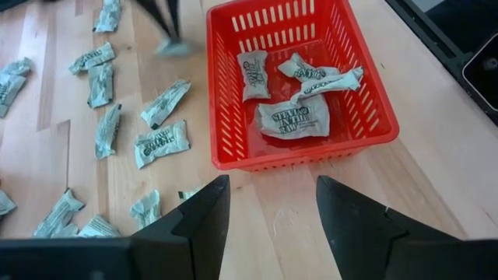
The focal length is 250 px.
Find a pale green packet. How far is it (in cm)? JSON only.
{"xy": [107, 127], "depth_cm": 24.7}
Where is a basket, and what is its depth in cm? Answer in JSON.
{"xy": [310, 27], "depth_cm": 23.6}
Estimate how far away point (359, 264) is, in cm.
7.2
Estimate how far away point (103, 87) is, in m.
0.278
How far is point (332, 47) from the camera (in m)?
0.222
